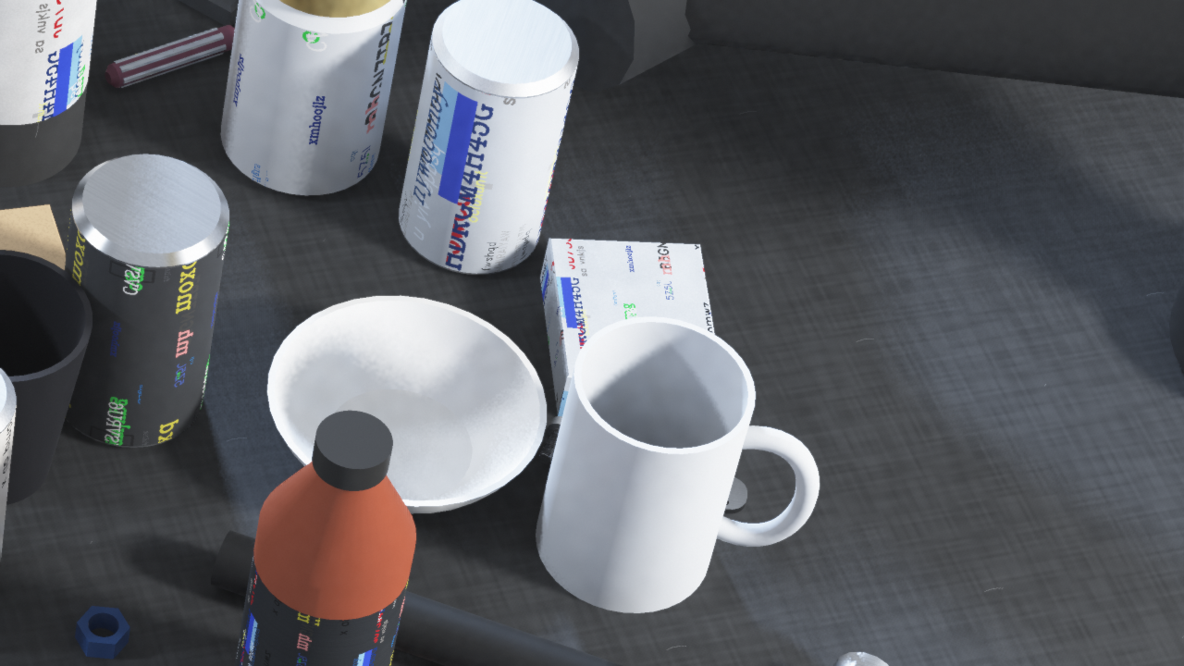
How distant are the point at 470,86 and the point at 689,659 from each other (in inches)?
10.62

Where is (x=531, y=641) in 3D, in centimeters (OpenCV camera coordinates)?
(-2.5, 12.9, 178.0)

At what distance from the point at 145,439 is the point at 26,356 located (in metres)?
0.064

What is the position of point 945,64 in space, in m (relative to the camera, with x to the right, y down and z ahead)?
(0.157, -0.120, 1.895)

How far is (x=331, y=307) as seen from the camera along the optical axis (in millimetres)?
1879

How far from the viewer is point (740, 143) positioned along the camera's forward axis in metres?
2.043

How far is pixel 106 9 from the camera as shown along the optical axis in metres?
2.034

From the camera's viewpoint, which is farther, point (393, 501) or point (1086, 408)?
point (1086, 408)

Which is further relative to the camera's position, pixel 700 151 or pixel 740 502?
pixel 700 151

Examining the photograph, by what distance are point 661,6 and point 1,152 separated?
306 millimetres

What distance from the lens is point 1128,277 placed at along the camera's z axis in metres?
2.025

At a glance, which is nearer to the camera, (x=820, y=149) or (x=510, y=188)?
(x=510, y=188)

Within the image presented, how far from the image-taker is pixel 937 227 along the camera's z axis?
2026 mm

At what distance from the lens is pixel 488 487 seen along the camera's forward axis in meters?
1.822

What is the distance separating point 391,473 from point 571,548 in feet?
0.308

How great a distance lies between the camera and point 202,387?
1.850 meters

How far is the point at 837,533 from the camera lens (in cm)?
188.4
